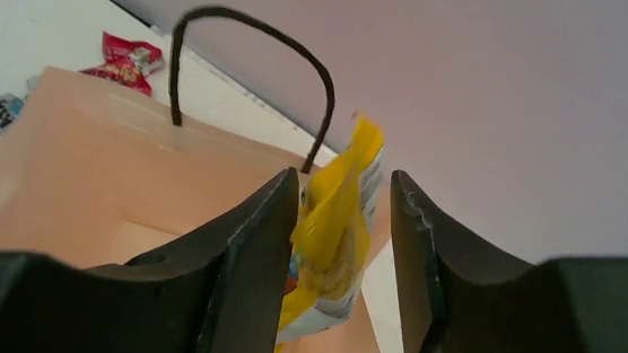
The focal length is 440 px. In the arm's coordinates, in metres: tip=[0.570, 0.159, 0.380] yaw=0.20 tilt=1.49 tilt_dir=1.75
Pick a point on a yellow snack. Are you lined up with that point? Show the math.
Yellow snack: at (329, 245)
Going straight down, the gripper lands at: (343, 180)
Offset right in the image ≈ -0.002 m
Offset up in the image ≈ -0.019 m
Image right, in the arm's axes = (cos(yaw), sin(yaw)) = (cos(0.20), sin(0.20)) = (0.980, 0.199)
Image up, in the arm's axes = (-sin(yaw), cos(yaw)) = (-0.199, 0.980)
Move = offset right × image right + offset up × image up = -0.002 × (0.980, 0.199) + (-0.019) × (-0.199, 0.980) = (0.002, -0.019) m
Target = tip + move = (0.570, 0.159) + (0.002, -0.019) = (0.572, 0.140) m
Length of the move = √(0.002² + (-0.019)²) = 0.019 m
Lined up (within 0.02 m)? 0.019 < 0.02, so yes
